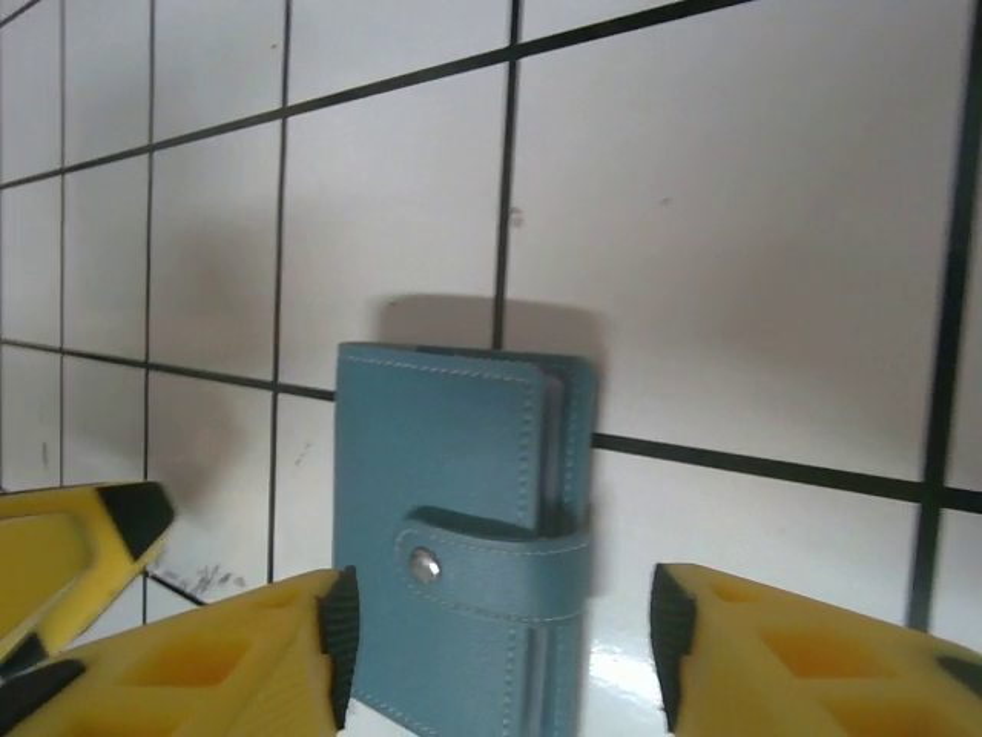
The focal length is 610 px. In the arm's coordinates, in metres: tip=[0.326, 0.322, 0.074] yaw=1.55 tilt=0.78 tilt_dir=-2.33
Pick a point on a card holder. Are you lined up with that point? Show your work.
Card holder: pixel (462, 453)
Where the gripper would land, going straight down: (655, 524)
Error right in the image ≈ -0.041 m
Error up in the image ≈ 0.017 m
Image right, in the arm's axes = (cos(yaw), sin(yaw)) = (cos(1.55), sin(1.55)) = (0.021, 1.000)
Image up, in the arm's axes = (-sin(yaw), cos(yaw)) = (-1.000, 0.021)
Move = error right × image right + error up × image up = -0.041 × (0.021, 1.000) + 0.017 × (-1.000, 0.021) = (-0.018, -0.041) m
New position = tip + move = (0.326, 0.322) + (-0.018, -0.041) = (0.308, 0.281) m
Distance to move = √((-0.018)² + (-0.041)²) = 0.045 m
Lined up (within 0.02 m)? 0.045 ≥ 0.02, so no
